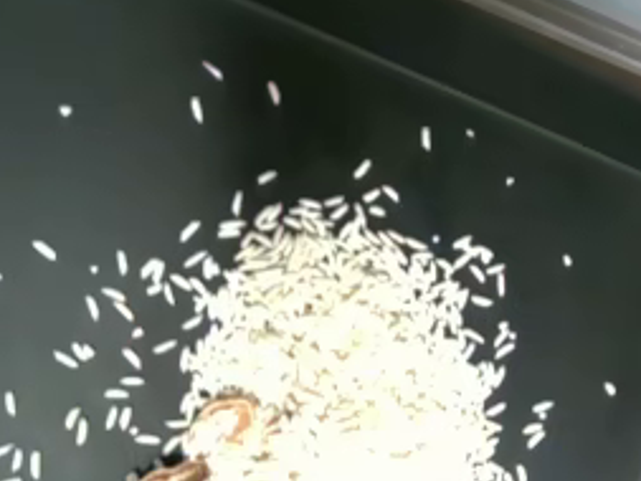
**I'd like the distance from the camera to the surface at (x=371, y=234).**
23.8 cm

**Distance of the surface at (x=528, y=467) from the lens?**
24.8 cm

**How far does the camera sit from the surface at (x=393, y=277)?**
23.9 cm

